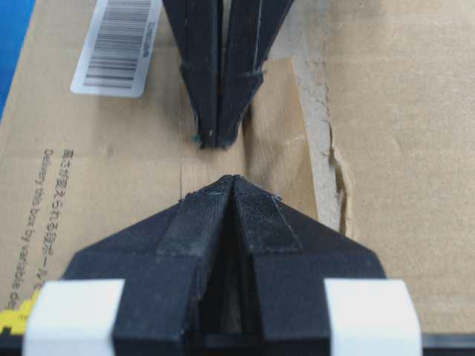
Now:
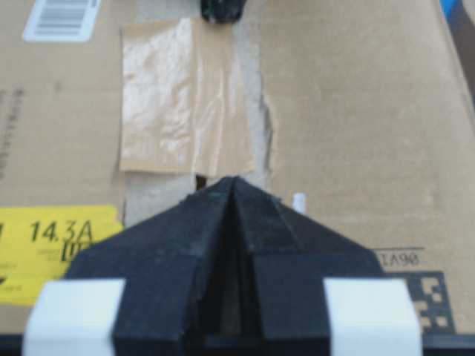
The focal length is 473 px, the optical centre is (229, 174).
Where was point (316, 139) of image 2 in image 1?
[396, 205]
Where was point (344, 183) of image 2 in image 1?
[430, 261]
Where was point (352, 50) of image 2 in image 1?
[431, 97]
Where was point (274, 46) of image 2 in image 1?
[343, 90]
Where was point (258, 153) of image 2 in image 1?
[330, 222]
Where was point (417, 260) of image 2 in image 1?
out of view
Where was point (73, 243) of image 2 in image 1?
hidden
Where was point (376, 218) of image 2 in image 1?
[469, 305]
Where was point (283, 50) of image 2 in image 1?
[353, 95]
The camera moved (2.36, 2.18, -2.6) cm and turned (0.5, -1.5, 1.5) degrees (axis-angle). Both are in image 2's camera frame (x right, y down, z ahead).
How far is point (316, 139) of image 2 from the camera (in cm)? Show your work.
Same point in image 1: (396, 205)
Lens distortion: small
Without the rotation = (396, 205) rotated by (-0.5, 1.5, -1.5) degrees = (411, 205)
Disparity in x = 411 - 316 = 95 px
Pixels from centre = 411 - 229 = 182 px
Depth = (focal length · move right - pixels from centre · move ahead) / disparity = (473 · 2.36 - 182 · (-2.6)) / 95 = (1116.28 - (-473.2)) / 95 = 1589.48 / 95 = 16.7 cm
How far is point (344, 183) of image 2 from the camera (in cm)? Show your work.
Same point in image 1: (430, 261)
Lens distortion: small
Without the rotation = (430, 261) rotated by (-0.5, 1.5, -1.5) degrees = (447, 261)
Disparity in x = 447 - 344 = 103 px
Pixels from centre = 447 - 229 = 218 px
Depth = (focal length · move right - pixels from centre · move ahead) / disparity = (473 · 2.36 - 218 · (-2.6)) / 103 = (1116.28 - (-566.8)) / 103 = 1683.08 / 103 = 16.3 cm
